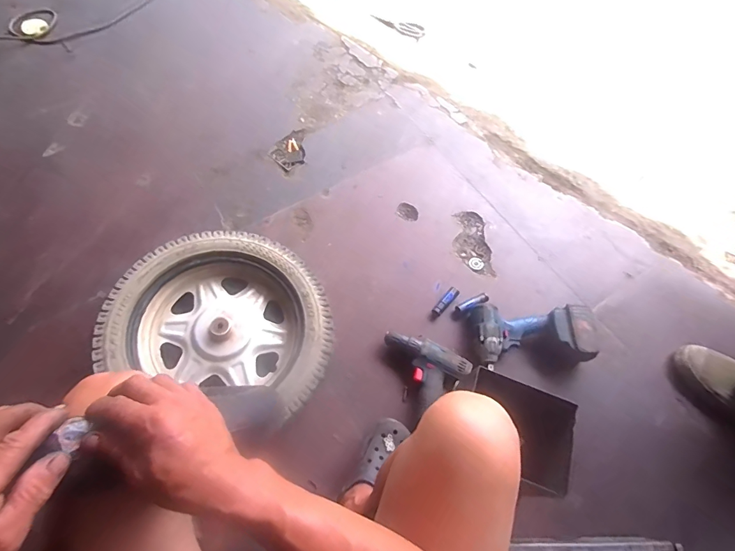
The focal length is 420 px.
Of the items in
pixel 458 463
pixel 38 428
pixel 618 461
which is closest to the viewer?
pixel 38 428

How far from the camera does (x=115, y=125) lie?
3.668 ft

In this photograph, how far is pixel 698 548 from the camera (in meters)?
0.89

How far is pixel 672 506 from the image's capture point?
932mm

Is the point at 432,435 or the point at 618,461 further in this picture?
the point at 618,461

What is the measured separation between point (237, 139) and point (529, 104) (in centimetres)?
95.7

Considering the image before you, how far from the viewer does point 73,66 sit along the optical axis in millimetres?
1301

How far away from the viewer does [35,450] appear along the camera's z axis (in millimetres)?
313

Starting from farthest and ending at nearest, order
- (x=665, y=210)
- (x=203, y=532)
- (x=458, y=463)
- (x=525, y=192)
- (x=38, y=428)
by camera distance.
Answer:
(x=665, y=210), (x=525, y=192), (x=203, y=532), (x=458, y=463), (x=38, y=428)

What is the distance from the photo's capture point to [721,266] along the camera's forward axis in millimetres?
1145

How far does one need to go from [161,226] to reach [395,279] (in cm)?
59.3

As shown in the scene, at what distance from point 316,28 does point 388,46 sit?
0.832 ft

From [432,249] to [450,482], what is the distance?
0.70m

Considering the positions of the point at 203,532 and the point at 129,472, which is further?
the point at 203,532

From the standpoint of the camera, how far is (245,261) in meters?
0.89

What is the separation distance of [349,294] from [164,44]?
3.412 feet

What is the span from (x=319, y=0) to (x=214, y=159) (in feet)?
2.73

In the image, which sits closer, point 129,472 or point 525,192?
point 129,472

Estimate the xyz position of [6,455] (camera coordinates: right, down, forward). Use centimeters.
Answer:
(-26.7, 13.3, 29.5)

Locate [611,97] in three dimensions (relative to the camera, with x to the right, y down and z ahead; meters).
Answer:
(0.802, -0.588, 1.450)

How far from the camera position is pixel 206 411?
35.8cm

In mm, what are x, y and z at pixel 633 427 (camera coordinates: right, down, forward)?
(581, 335, 969)

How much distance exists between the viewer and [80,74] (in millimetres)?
1307
